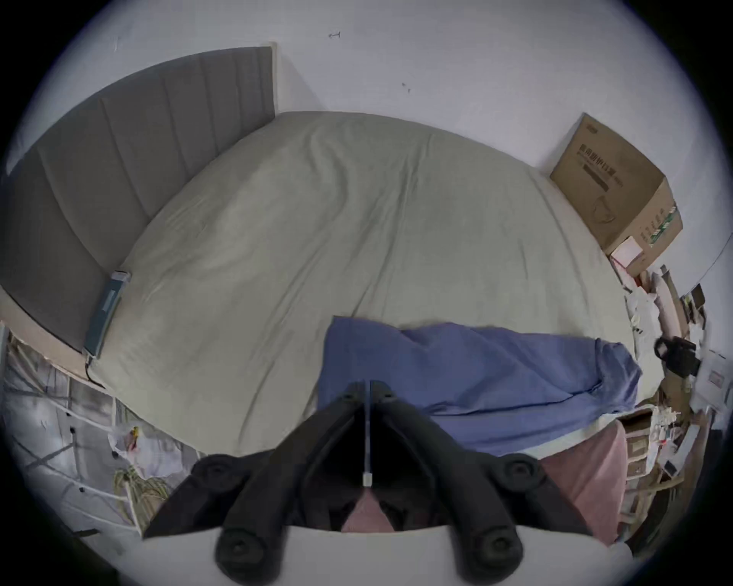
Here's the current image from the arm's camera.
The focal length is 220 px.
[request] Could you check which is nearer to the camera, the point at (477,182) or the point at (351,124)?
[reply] point at (477,182)
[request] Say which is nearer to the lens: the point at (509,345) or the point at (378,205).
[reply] point at (509,345)
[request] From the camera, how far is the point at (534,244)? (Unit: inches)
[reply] 15.7
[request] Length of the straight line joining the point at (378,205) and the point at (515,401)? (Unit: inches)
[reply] 15.0
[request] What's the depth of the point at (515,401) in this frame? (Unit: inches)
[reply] 8.5
